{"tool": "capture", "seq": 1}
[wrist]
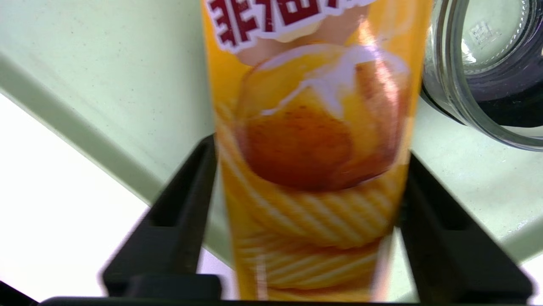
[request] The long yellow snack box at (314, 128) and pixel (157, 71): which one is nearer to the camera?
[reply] The long yellow snack box at (314, 128).
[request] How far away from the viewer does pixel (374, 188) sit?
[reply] 7.6 cm.
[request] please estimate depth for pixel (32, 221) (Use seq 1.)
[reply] 17.0 cm.
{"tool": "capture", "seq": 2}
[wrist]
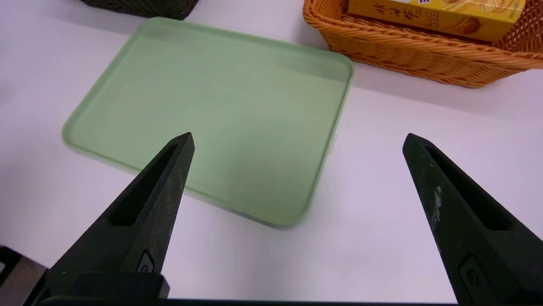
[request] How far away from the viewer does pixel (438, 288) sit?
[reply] 28.4 cm.
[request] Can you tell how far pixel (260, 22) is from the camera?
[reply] 47.4 cm.
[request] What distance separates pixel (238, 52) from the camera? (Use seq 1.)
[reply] 6.4 cm.
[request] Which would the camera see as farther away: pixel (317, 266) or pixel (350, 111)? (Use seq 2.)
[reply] Pixel (350, 111).
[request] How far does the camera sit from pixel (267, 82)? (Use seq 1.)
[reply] 6.5 cm.
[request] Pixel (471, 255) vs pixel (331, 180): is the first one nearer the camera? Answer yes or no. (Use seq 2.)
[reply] Yes.
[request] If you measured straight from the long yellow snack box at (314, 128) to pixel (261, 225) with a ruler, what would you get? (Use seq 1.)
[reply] 3.4 cm.
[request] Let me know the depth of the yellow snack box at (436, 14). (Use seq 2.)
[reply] 36.5 cm.
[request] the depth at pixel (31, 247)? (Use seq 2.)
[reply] 35.1 cm.
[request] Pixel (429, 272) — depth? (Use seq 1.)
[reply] 7.7 cm.
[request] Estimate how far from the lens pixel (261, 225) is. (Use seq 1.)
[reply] 8.2 cm.
